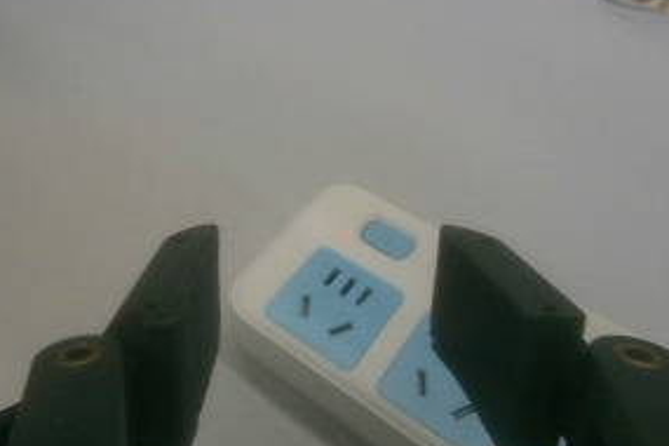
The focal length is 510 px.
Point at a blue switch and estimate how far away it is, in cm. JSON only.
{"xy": [386, 235], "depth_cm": 18.1}
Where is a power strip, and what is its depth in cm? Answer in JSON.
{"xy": [374, 301], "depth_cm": 16.4}
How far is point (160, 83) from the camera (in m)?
0.28
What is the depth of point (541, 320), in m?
0.07
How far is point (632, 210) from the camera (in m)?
0.22
